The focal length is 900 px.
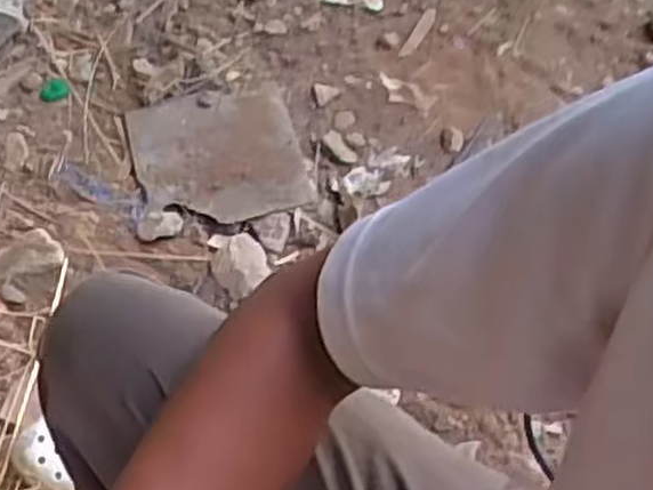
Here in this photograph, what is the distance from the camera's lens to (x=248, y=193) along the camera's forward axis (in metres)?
1.13

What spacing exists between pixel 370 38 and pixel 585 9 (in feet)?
1.06

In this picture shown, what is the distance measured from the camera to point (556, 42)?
135.7 cm

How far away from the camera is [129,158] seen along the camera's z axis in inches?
46.65

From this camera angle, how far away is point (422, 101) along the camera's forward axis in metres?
1.26

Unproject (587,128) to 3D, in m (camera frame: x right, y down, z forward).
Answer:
(0.087, -0.039, 0.326)

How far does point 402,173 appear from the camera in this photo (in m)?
1.19

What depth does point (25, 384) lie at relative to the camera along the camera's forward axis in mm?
940

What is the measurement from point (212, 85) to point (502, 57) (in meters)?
0.41

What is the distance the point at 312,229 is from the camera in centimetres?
111.0

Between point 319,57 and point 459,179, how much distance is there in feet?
3.05

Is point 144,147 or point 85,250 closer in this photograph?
point 85,250

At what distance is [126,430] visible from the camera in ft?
1.57

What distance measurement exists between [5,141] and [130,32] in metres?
0.26

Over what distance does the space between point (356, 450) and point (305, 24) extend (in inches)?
36.38

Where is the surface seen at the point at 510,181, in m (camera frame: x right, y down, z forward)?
(0.067, -0.023, 0.349)

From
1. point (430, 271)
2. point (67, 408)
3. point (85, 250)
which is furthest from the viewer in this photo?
point (85, 250)

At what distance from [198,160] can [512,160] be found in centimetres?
83.2

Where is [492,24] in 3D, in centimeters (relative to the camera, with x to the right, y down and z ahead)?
(23.4, -31.8, 136.4)

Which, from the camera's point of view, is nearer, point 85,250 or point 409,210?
point 409,210

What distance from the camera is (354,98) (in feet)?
4.12

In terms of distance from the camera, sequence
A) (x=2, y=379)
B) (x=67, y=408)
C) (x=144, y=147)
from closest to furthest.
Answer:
(x=67, y=408), (x=2, y=379), (x=144, y=147)

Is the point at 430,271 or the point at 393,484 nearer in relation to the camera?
the point at 430,271
